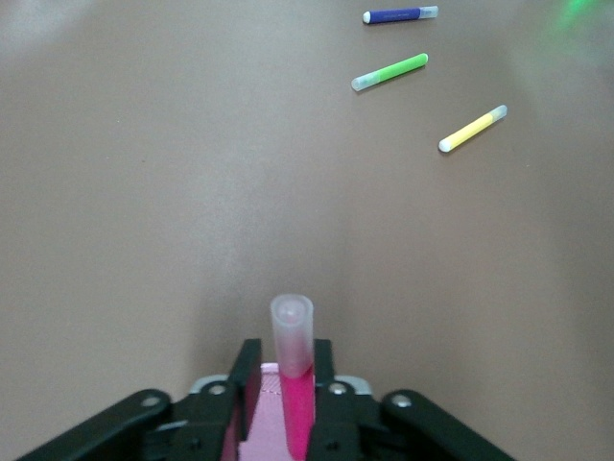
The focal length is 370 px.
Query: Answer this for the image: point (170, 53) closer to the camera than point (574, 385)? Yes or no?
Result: No.
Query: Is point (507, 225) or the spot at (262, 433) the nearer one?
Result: The spot at (262, 433).
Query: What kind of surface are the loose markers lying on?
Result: A plain, smooth greyish-brown surface
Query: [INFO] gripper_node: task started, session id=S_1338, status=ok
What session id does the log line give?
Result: The session id in the log line is S_1338.
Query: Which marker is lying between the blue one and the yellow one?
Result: The green marker
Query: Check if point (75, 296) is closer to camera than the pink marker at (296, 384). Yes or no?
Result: No.
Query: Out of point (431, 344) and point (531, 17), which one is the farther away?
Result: Point (531, 17).
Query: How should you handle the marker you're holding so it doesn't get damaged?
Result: Grip it firmly enough that it doesn't slip, but don't squeeze hard enough to crush the plastic.
